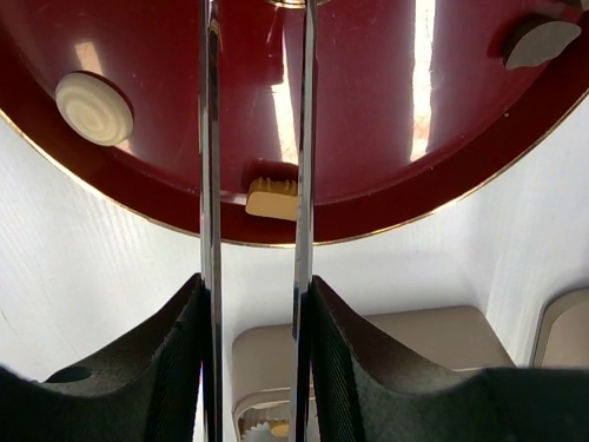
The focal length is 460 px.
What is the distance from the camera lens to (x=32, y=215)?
25.1 cm

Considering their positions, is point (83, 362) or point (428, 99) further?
point (428, 99)

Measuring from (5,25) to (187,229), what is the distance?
0.402ft

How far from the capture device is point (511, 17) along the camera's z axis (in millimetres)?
219

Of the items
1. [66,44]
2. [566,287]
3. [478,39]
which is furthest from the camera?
[566,287]

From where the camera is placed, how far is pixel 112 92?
0.213 meters

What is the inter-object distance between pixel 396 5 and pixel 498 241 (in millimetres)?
164

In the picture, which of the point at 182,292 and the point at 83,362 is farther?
the point at 182,292

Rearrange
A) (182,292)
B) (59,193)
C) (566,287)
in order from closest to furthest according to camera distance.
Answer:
(182,292)
(59,193)
(566,287)

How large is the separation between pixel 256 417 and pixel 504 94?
260mm

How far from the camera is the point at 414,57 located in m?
0.225

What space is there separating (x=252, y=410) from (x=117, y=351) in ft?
0.887

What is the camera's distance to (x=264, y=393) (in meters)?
0.277

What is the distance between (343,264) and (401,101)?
4.27 inches

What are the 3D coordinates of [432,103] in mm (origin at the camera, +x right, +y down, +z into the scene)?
(70, -60, 239)

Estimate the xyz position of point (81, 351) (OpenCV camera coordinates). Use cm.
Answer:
(-15.0, 9.2, 31.5)

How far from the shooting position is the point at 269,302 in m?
0.308

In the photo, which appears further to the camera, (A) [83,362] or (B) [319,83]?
(B) [319,83]

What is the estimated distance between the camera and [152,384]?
6.3cm

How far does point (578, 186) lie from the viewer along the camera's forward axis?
0.284 metres

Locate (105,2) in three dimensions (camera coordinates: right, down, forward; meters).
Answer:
(-0.082, -0.095, 0.196)

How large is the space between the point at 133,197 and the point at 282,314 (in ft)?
0.444

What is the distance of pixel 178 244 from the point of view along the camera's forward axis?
274mm
